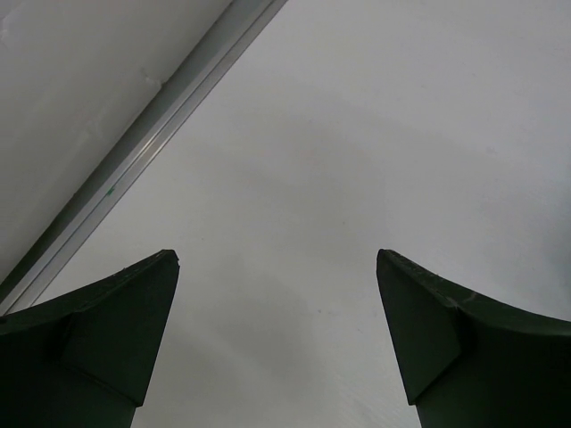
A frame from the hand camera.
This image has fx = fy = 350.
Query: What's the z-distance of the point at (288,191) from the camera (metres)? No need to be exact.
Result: 0.30 m.
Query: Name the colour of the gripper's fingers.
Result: Black or very dark
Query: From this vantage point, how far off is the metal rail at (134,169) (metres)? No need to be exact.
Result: 0.33 m.
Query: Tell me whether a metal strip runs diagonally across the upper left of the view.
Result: Yes, a metal strip runs diagonally across the upper left.
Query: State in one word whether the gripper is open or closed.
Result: Open
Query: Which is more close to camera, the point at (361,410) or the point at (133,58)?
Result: The point at (361,410).
